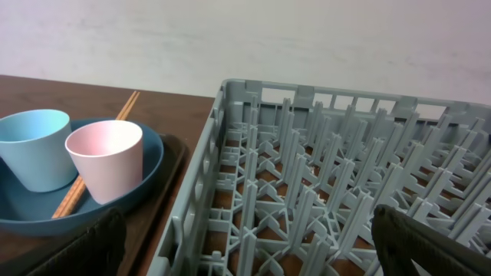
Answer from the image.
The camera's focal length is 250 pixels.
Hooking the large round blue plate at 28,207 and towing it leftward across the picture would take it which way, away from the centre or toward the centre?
away from the centre
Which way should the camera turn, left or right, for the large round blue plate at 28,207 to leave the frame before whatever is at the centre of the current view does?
right
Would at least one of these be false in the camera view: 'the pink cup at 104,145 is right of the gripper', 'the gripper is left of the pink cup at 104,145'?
yes
